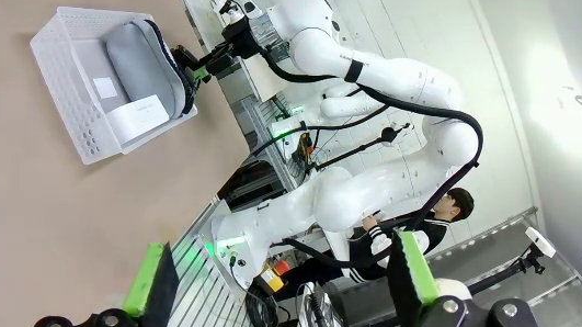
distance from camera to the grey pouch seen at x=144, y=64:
66 centimetres.
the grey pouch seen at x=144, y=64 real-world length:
18 centimetres.
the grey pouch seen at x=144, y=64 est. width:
10 centimetres.
